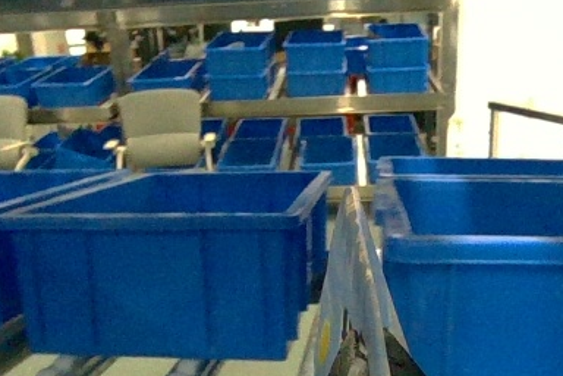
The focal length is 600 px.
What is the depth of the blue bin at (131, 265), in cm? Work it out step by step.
Physical size ≈ 33.7 cm
Opposite edges: (18, 265), (313, 265)
Size in pixels = 313 - 18 = 295 px
Depth = focal length * physical size / size in pixels = 600 * 33.7 / 295 = 68.5 cm
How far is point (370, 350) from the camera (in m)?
0.09
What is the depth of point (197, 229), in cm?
63.5
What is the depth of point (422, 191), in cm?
69.4
